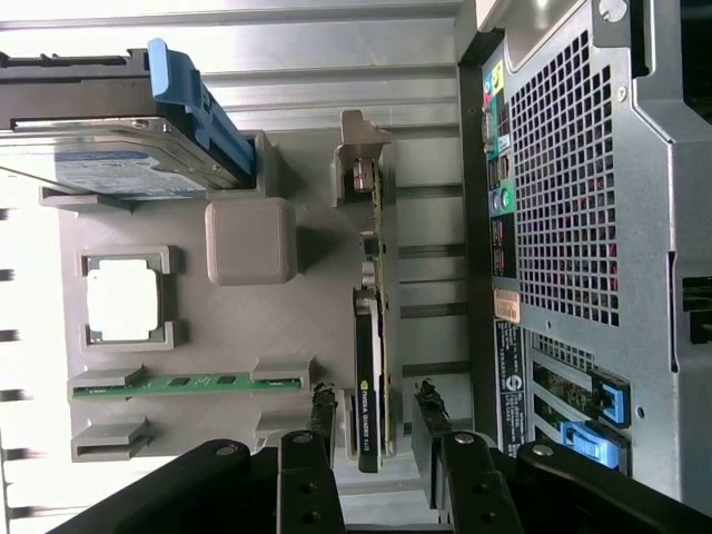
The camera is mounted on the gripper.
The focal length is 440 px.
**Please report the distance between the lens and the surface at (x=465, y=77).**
It's about 10.8 inches away.

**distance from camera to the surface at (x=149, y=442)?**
It's roughly 11.2 inches from the lens.

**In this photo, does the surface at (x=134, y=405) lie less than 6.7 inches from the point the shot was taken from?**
no

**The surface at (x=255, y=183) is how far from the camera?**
Depth: 9.7 inches.

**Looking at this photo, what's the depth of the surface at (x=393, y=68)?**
Estimated at 11.4 inches.

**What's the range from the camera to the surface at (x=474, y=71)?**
The depth is 10.7 inches.

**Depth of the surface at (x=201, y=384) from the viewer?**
About 10.5 inches from the camera.

